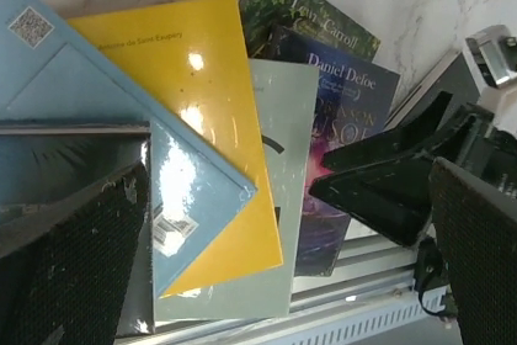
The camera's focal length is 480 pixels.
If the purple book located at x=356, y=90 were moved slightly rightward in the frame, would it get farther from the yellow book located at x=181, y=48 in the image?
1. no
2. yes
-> 2.
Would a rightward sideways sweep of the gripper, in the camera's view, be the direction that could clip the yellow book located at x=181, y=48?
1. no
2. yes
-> 1.
